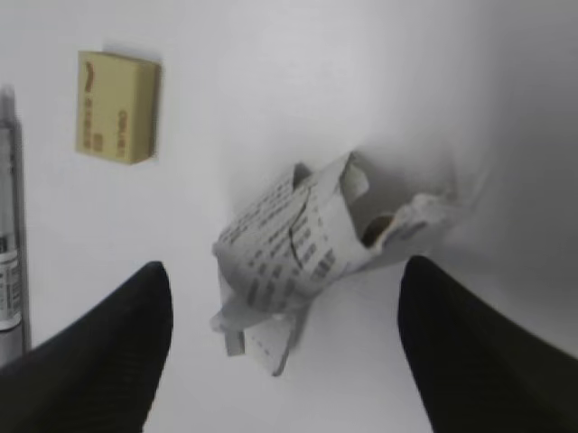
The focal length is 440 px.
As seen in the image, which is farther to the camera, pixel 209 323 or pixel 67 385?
pixel 209 323

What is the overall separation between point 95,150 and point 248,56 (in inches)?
2.26

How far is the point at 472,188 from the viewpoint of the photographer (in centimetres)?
12.7

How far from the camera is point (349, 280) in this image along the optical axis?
14.5 cm

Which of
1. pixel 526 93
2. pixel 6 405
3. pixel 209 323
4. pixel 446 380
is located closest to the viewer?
pixel 6 405

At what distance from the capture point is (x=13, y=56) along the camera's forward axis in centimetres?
15.2

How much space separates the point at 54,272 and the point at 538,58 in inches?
7.06

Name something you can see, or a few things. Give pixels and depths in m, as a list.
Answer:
- waste paper [312,243]: 0.102 m

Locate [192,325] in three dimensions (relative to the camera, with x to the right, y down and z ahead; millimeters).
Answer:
(-36, 47, 166)

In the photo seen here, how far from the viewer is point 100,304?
0.307 feet

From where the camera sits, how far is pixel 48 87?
152 millimetres

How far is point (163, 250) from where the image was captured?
0.16 metres

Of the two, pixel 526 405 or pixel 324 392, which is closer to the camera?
pixel 526 405

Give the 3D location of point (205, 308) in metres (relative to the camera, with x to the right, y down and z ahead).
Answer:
(-0.031, 0.039, 0.162)

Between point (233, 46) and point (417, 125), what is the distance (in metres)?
0.06

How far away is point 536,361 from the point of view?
0.239ft

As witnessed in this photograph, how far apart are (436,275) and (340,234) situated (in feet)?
0.09

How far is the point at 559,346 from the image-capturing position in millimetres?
134
